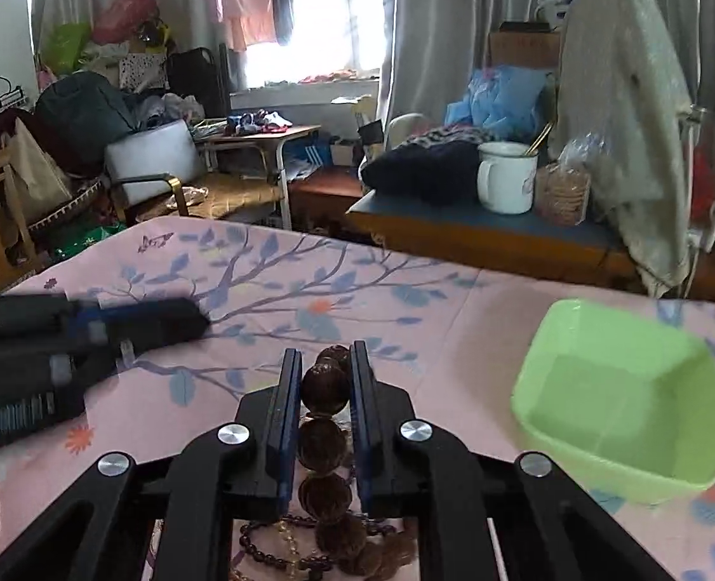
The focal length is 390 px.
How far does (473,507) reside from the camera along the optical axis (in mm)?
61

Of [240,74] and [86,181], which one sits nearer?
[86,181]

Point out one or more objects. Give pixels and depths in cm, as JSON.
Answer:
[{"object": "cloth-draped board", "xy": [632, 115], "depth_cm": 35.7}, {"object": "white mug", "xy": [504, 185], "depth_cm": 48.9}, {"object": "bowl", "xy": [620, 413], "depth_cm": 25.8}]

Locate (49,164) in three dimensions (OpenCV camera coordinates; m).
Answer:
(-1.278, -0.505, 1.184)

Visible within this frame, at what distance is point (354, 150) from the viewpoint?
1.945 m

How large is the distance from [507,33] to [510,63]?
0.124 meters

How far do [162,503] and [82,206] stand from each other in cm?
176.5

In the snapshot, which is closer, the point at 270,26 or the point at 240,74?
the point at 270,26

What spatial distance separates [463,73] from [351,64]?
29.43 inches

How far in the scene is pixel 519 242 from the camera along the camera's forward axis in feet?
1.556

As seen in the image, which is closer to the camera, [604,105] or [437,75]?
[604,105]

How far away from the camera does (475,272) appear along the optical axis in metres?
0.478

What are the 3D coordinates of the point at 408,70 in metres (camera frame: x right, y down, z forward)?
(0.235, -0.928, 1.460)

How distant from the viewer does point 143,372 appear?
0.331m

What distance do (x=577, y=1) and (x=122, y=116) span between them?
5.728 feet

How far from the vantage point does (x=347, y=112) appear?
192.2cm

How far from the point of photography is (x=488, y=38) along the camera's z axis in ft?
3.927

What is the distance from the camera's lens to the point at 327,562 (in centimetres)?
19.0
